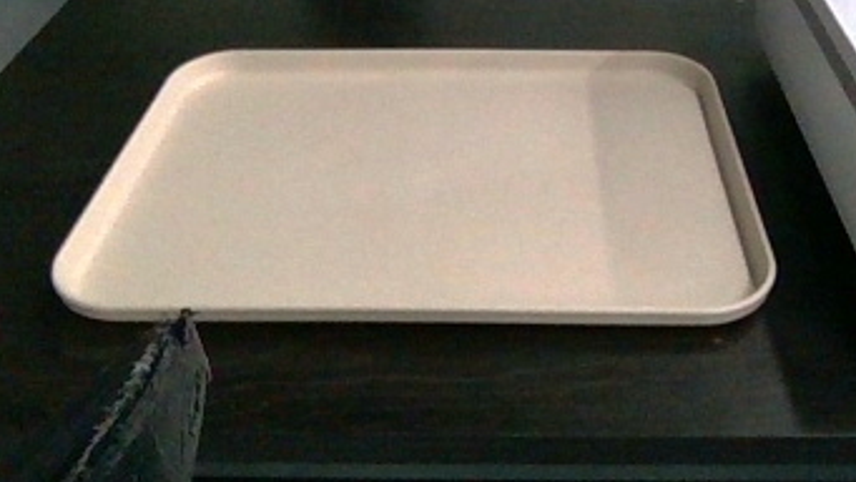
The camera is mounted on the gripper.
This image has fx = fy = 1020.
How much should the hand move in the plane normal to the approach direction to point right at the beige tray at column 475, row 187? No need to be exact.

3 centimeters to the left / 21 centimeters down

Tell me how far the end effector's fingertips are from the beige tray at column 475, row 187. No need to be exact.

40 centimeters

